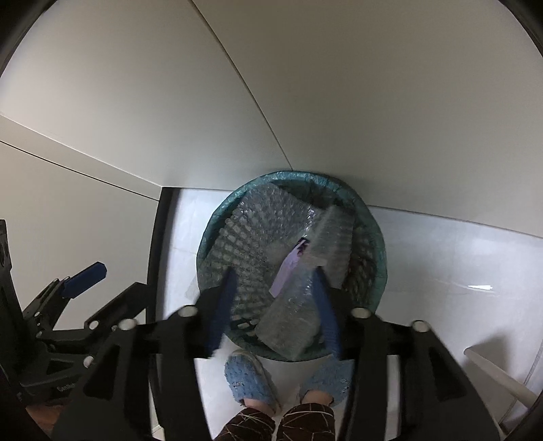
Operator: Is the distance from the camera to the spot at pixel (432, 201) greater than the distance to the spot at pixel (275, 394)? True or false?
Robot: False
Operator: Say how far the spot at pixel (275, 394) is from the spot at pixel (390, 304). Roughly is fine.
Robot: Around 0.43 meters
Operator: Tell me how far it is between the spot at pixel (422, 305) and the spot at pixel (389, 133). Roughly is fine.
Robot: Around 0.51 meters
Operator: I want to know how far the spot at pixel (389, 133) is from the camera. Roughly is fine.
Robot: Around 0.11 meters
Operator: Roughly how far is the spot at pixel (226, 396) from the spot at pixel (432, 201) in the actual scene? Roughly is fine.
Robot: Around 0.80 meters
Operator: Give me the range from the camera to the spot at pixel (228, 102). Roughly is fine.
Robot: Around 0.11 meters
